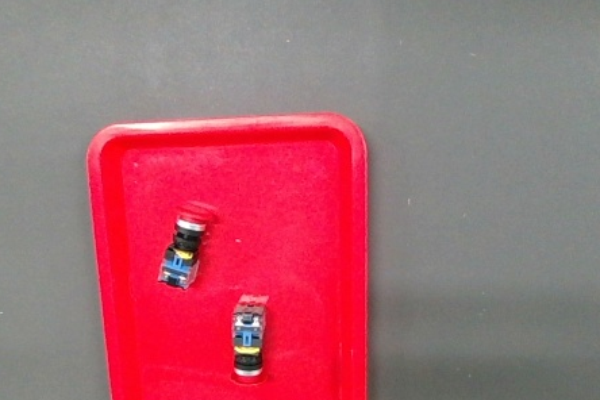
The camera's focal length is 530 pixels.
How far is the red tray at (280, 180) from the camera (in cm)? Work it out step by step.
Real span: about 26.8 cm
Edge pixels: (99, 281), (366, 281)
Span in the image = 366 - 99 = 267 px
Distance from the camera = focal length * real span / span in the image = 530 * 26.8 / 267 = 53.2 cm
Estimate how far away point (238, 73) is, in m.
0.493
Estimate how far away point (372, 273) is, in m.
0.517
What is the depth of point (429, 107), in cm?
48.0
